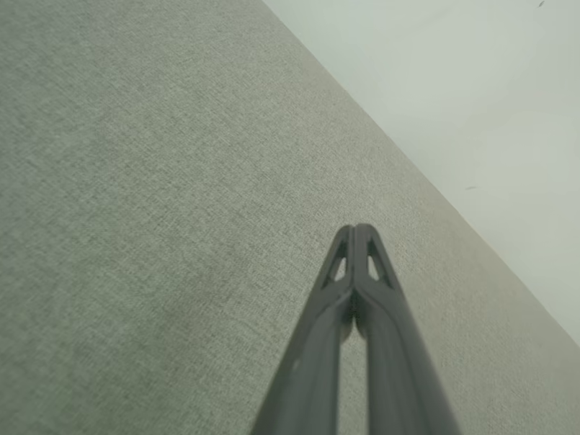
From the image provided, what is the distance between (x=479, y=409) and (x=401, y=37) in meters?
0.494

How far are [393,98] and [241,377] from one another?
1.683 feet

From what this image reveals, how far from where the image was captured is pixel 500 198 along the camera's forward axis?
578 mm

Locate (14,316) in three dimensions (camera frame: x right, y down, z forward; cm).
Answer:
(-8.8, 3.2, 12.2)

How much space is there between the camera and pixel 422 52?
502mm

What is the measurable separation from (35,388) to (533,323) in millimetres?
485

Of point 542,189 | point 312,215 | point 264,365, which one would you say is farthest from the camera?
point 542,189

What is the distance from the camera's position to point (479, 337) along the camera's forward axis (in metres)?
0.276

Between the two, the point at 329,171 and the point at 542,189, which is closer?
the point at 329,171

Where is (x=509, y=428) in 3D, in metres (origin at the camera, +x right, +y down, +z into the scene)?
(0.168, 0.164, 0.237)

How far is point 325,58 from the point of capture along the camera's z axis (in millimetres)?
553

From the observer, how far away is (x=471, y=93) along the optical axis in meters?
0.506

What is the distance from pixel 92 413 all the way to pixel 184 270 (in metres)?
0.061

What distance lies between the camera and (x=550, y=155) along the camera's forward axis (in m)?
0.512

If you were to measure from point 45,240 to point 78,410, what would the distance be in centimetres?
6.0

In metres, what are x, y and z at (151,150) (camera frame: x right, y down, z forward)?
(-0.067, -0.033, 0.183)

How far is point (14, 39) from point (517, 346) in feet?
1.442

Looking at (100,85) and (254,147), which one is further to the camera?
(254,147)

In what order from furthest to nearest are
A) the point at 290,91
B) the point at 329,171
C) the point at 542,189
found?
the point at 542,189 → the point at 290,91 → the point at 329,171

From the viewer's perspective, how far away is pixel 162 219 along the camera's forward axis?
0.167m

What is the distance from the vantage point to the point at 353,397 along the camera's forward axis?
0.593ft

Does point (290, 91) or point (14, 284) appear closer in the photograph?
point (14, 284)

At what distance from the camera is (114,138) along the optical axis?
17.5 centimetres
